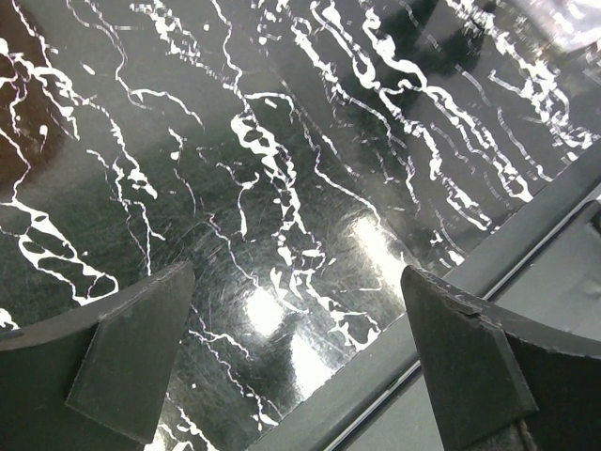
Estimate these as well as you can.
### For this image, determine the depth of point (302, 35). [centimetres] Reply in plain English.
The photo places point (302, 35) at a depth of 33.5 centimetres.

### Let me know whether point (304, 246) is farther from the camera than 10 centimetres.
Yes.

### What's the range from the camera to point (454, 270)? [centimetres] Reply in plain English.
The camera sees point (454, 270) at a depth of 30.0 centimetres.

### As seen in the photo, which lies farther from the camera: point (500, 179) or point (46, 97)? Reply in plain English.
Out of point (500, 179) and point (46, 97), the one further from the camera is point (500, 179).

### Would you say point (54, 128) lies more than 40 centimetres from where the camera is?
No.

